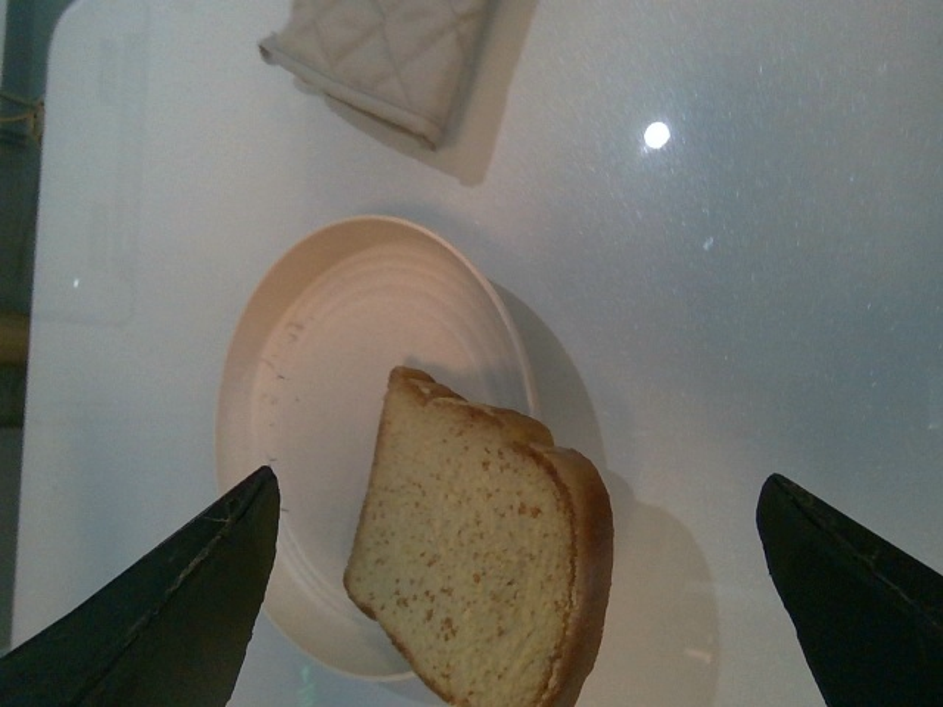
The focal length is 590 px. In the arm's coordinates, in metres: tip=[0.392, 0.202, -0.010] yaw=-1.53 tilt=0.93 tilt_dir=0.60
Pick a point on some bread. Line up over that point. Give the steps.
Bread: at (479, 563)
Where the gripper would land: (721, 495)
Gap right in the picture ≈ -0.073 m
Gap up in the picture ≈ -0.025 m
Picture right, in the arm's axes = (cos(yaw), sin(yaw)) = (cos(-1.53), sin(-1.53)) = (0.041, -0.999)
Picture up, in the arm's axes = (-sin(yaw), cos(yaw)) = (0.999, 0.041)
Move = gap right × picture right + gap up × picture up = -0.073 × (0.041, -0.999) + (-0.025) × (0.999, 0.041) = (-0.028, 0.072) m
Goal = tip + move = (0.392, 0.202) + (-0.028, 0.072) = (0.364, 0.274) m
Distance to move = √((-0.028)² + 0.072²) = 0.077 m
Lined up before moving (within 0.02 m)? 0.077 ≥ 0.02, so no
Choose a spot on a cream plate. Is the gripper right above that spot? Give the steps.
Cream plate: at (372, 295)
Where the gripper would land: (721, 495)
Gap right in the picture ≈ -0.164 m
Gap up in the picture ≈ 0.103 m
Picture right, in the arm's axes = (cos(yaw), sin(yaw)) = (cos(-1.53), sin(-1.53)) = (0.041, -0.999)
Picture up, in the arm's axes = (-sin(yaw), cos(yaw)) = (0.999, 0.041)
Move = gap right × picture right + gap up × picture up = -0.164 × (0.041, -0.999) + 0.103 × (0.999, 0.041) = (0.096, 0.168) m
Goal = tip + move = (0.392, 0.202) + (0.096, 0.168) = (0.488, 0.370) m
Distance to move = √(0.096² + 0.168²) = 0.193 m
Lined up (within 0.02 m)? 0.193 ≥ 0.02, so no
